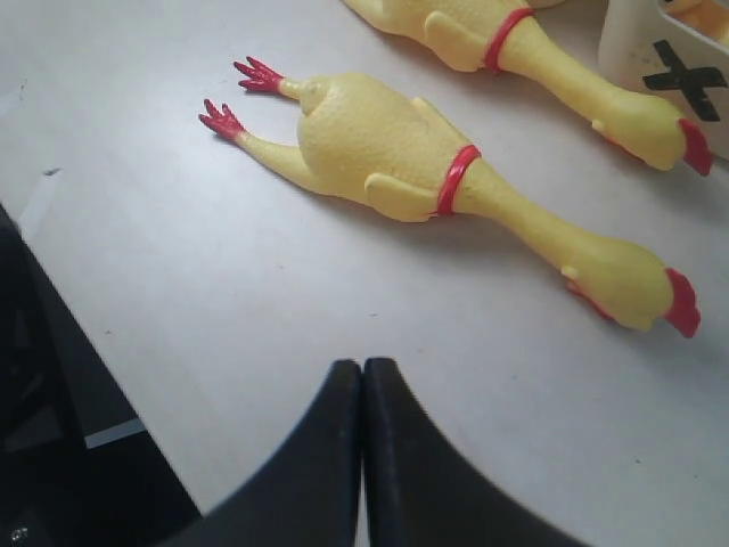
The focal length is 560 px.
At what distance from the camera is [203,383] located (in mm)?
387

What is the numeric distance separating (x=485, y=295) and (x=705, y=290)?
13.5 cm

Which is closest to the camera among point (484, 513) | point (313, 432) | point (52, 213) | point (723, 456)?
point (484, 513)

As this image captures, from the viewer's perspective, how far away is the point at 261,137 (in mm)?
457

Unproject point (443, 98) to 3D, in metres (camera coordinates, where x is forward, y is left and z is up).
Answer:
(0.441, -0.063, 0.119)

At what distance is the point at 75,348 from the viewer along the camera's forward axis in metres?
0.53

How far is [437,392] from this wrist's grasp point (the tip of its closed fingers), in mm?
251

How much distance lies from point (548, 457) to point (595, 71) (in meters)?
0.28

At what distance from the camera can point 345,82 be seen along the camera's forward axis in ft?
1.23

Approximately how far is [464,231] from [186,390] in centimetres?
22.2

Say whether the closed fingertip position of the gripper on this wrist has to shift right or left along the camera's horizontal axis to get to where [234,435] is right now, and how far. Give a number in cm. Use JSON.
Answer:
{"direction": "left", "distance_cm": 8.4}

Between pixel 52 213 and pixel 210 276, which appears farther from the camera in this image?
pixel 52 213

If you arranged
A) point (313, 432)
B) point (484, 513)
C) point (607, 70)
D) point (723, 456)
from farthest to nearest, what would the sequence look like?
point (607, 70) > point (723, 456) > point (313, 432) > point (484, 513)

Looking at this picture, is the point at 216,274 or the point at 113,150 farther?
the point at 113,150

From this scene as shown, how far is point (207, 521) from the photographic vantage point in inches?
2.51

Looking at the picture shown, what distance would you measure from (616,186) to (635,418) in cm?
15.5

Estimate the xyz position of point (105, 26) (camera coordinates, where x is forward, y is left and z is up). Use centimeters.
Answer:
(53.2, 24.2, 21.0)

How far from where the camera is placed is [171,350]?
15.75 inches

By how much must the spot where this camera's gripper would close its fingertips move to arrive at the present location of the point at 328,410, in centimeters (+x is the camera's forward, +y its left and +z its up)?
(-2.8, 0.5, 0.6)

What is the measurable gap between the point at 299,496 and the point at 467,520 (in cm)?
2.0

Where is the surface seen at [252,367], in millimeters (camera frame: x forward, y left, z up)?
(386, 76, -81)

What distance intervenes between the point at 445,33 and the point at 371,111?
87mm

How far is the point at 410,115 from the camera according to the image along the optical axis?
37.6 centimetres

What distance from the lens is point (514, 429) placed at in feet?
1.13

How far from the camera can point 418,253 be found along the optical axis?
0.40 m

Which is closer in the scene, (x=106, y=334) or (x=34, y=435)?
(x=106, y=334)

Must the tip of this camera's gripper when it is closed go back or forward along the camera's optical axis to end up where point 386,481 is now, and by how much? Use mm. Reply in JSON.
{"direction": "back", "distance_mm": 46}
